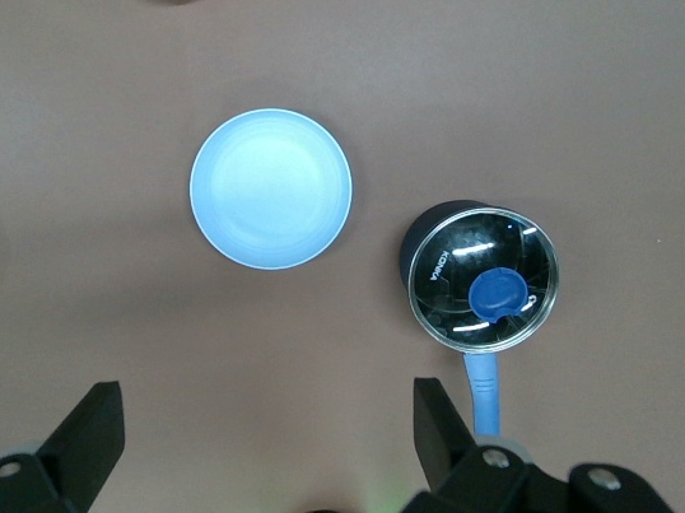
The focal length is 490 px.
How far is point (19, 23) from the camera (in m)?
0.605
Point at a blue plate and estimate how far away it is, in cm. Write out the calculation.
Location: (270, 178)
Opposite edges: (213, 132), (328, 246)
Size in the image = √((328 − 213)² + (246 − 132)²) = 162 px
Actual size ≈ 20.0 cm
Distance from the camera = focal length × actual size ÷ size in the image = 490 × 20.0 ÷ 162 = 60.5 cm
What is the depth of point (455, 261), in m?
0.548
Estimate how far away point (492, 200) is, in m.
0.634
